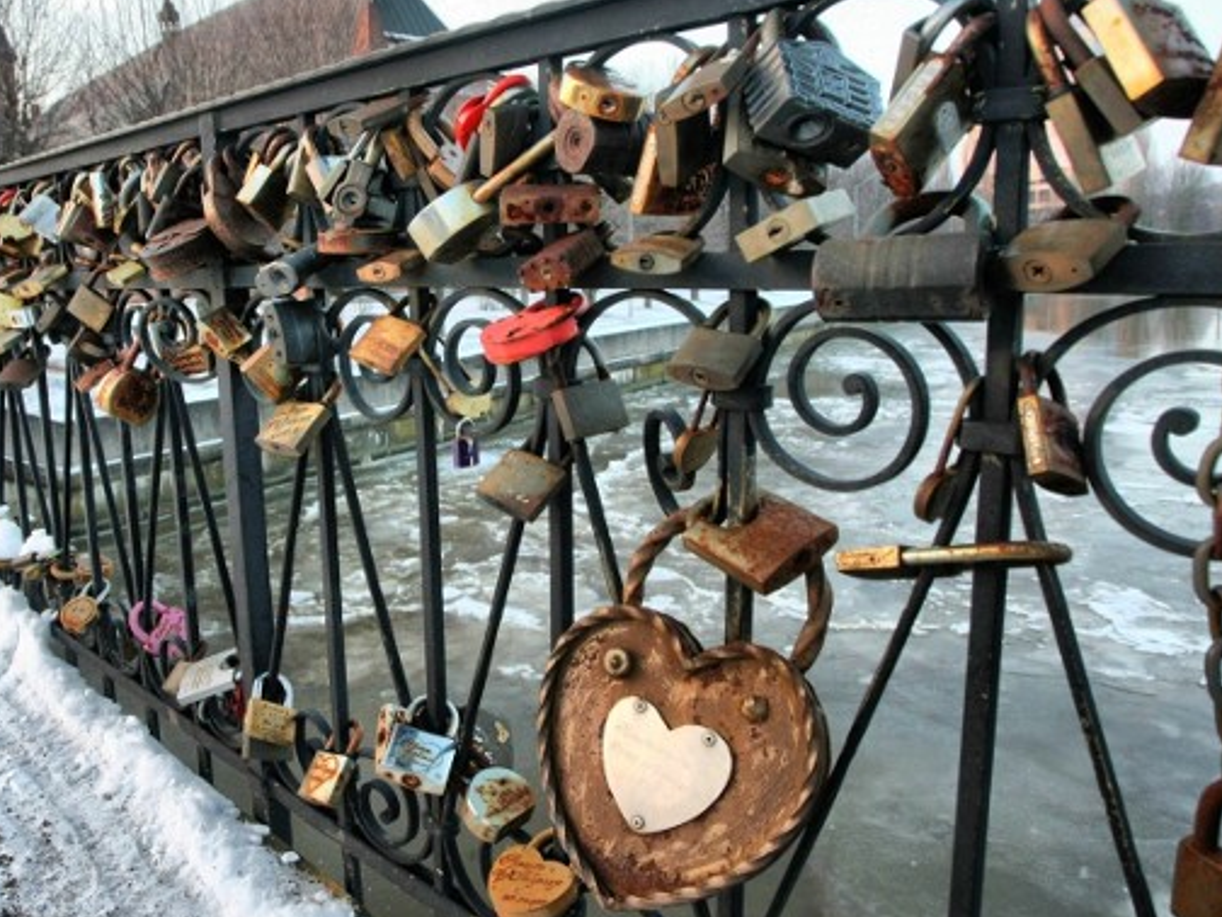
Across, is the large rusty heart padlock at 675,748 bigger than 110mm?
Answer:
yep
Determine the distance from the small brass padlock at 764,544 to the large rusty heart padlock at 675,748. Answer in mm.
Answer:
135mm
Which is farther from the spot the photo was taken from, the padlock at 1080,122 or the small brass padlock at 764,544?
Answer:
the small brass padlock
